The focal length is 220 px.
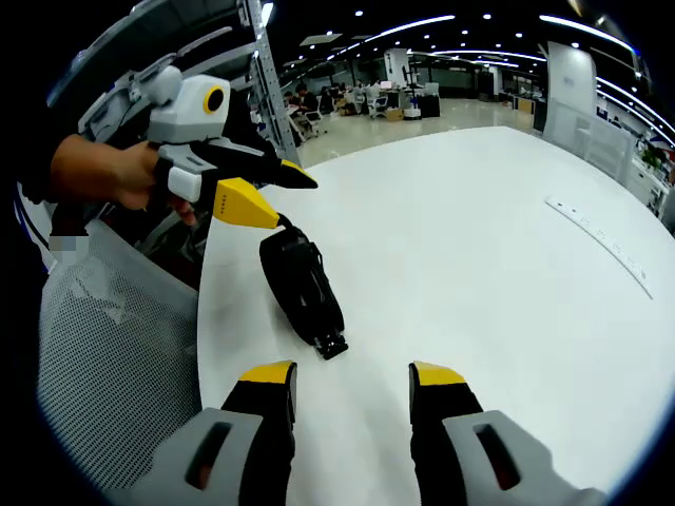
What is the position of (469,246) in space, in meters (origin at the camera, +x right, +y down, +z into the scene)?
(0.151, -0.016, 0.243)

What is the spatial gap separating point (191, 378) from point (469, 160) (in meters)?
0.64

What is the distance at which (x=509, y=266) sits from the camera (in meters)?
0.21

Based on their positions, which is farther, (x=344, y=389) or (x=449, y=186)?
(x=449, y=186)

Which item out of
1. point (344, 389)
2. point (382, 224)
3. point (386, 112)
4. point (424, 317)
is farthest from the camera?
point (386, 112)

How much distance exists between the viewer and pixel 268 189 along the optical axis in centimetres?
49.3

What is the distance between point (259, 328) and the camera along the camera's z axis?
0.723 feet

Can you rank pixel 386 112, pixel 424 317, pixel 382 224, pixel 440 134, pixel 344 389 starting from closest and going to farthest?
pixel 344 389 < pixel 424 317 < pixel 382 224 < pixel 440 134 < pixel 386 112

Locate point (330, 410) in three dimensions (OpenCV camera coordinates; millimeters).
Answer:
(-12, 121, 150)

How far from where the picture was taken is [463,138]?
1.824ft

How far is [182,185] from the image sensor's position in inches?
5.07

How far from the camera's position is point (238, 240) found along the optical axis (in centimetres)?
35.6

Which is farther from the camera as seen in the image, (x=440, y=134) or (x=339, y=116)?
(x=339, y=116)

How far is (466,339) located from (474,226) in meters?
0.17

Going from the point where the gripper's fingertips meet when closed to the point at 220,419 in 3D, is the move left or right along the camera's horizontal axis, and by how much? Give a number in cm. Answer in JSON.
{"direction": "left", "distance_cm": 4.6}

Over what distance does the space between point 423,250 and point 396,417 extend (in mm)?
184

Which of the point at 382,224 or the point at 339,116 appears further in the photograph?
the point at 339,116

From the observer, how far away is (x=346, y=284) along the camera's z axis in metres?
0.24

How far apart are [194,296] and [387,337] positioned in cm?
28.1

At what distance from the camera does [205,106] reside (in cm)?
13.8

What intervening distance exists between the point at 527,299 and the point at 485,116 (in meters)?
5.01

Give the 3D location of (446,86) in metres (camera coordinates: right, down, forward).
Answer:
(2.540, -4.341, 3.942)

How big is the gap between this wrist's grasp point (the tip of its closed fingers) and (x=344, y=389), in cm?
5.8

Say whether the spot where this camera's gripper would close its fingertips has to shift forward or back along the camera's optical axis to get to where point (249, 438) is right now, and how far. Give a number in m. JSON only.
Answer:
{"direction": "back", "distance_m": 0.078}

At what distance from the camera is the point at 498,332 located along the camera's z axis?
162 mm

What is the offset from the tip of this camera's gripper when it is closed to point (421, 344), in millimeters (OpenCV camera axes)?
(62, 12, 51)

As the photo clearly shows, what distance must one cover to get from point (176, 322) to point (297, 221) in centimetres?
24.2
